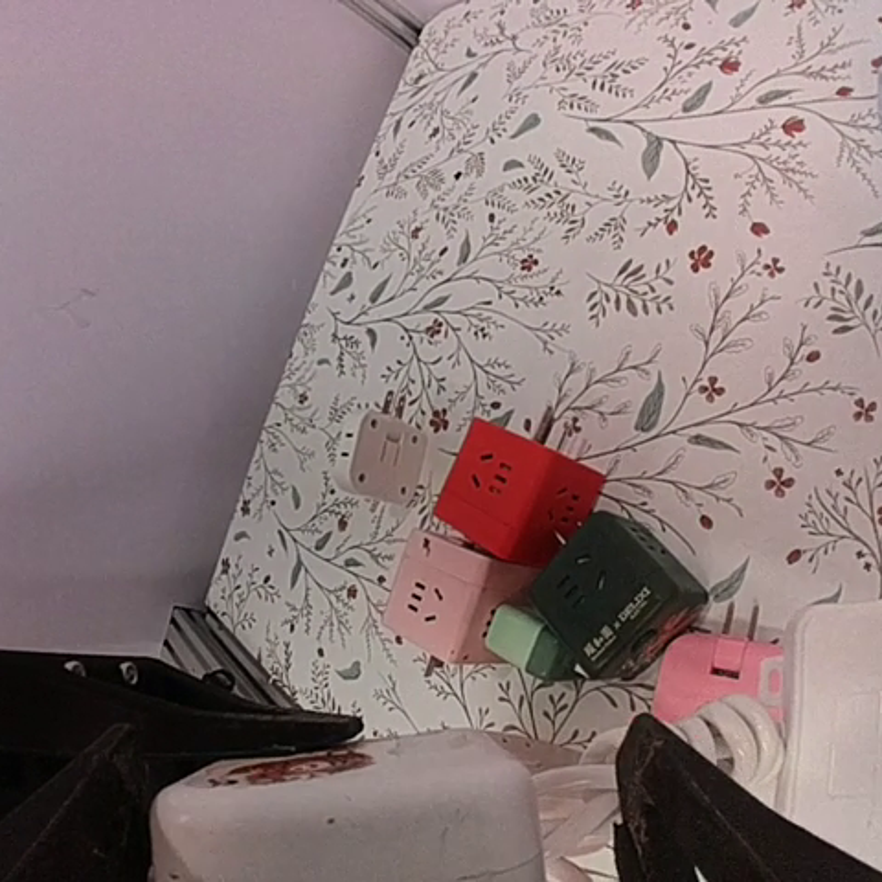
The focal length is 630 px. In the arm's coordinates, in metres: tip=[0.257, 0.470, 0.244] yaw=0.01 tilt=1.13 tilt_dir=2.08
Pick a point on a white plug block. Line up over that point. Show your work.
White plug block: at (381, 449)
Where the gripper would land: (381, 761)
Offset right in the image ≈ -0.182 m
Offset up in the image ≈ 0.188 m
Image right, in the arm's axes = (cos(yaw), sin(yaw)) = (cos(0.01), sin(0.01)) = (1.000, 0.010)
Image up, in the arm's axes = (-sin(yaw), cos(yaw)) = (-0.010, 1.000)
Move = offset right × image right + offset up × image up = -0.182 × (1.000, 0.010) + 0.188 × (-0.010, 1.000) = (-0.184, 0.186) m
New position = tip + move = (0.257, 0.470) + (-0.184, 0.186) = (0.073, 0.656) m
Length of the move = √((-0.184)² + 0.186²) = 0.262 m
Lined up before moving (within 0.02 m)? 0.262 ≥ 0.02, so no
